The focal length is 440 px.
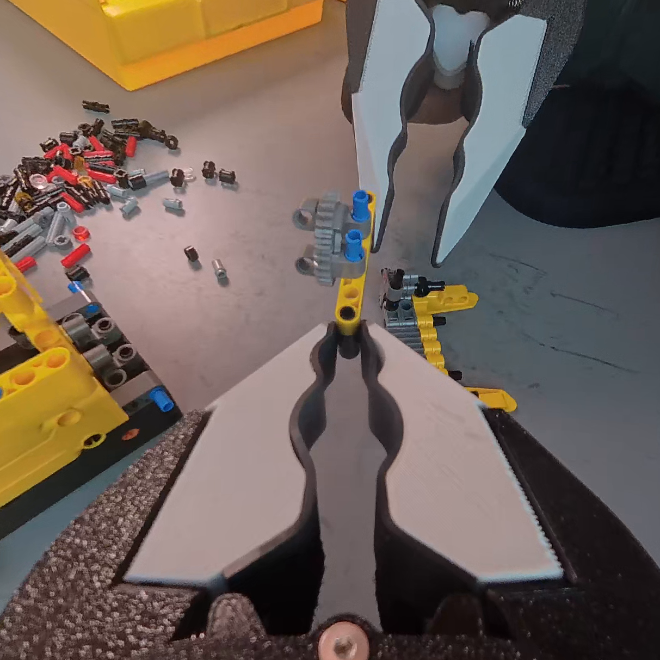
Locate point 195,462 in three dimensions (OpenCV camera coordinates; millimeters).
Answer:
(-25, 25, 83)

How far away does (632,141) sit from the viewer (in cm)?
29.3

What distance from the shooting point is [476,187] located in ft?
0.620

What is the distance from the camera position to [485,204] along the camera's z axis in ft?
0.921

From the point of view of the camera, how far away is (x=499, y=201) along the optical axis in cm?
28.3

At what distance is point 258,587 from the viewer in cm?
6.4

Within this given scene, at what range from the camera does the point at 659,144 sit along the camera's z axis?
0.292 meters

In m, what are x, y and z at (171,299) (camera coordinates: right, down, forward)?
(-0.078, -0.014, 0.227)

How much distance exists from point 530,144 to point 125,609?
31.7 cm

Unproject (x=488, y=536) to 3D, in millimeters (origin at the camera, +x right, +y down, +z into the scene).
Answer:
(25, 33, 65)

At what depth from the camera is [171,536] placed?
0.068 metres

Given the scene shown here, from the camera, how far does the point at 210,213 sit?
0.868 feet

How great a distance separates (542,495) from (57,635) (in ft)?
0.246

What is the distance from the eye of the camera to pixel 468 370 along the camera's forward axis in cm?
20.8

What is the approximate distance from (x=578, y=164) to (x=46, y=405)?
0.304m
